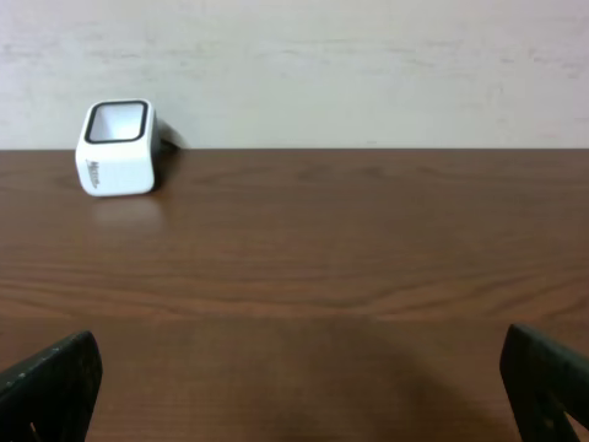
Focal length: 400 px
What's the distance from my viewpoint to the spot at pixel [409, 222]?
45.5 centimeters
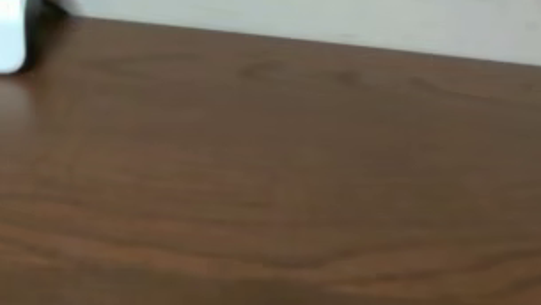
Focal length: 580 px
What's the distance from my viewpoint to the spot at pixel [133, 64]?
52.4 centimeters
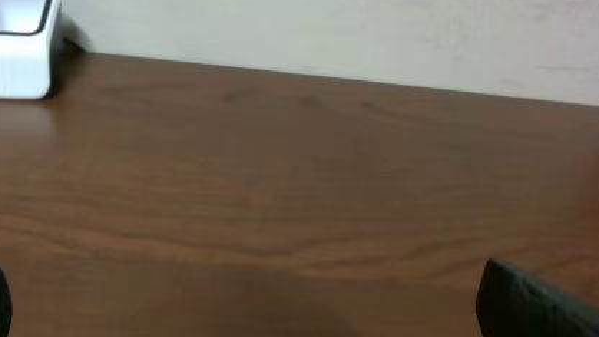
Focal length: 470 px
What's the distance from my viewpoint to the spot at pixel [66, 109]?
44.9 centimeters
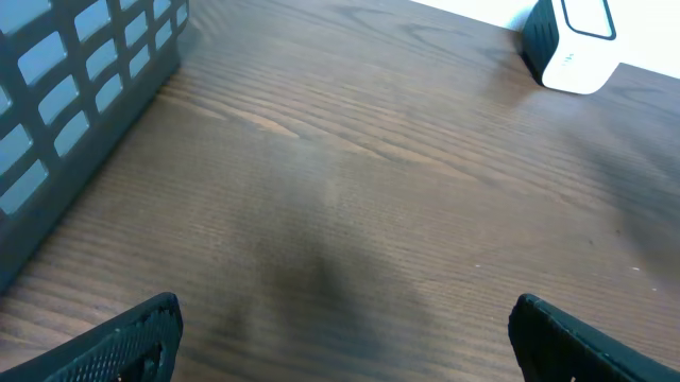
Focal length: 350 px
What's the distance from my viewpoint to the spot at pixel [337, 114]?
31.1 centimeters
